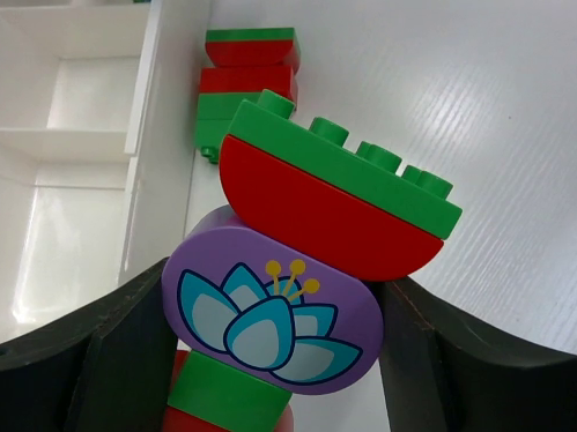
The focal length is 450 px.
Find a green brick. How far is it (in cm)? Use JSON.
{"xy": [212, 390], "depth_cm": 13.0}
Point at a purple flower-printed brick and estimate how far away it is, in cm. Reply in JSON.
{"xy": [250, 302], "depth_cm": 12.1}
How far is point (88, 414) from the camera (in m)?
0.080
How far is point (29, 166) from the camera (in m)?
0.339
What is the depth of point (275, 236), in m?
0.118
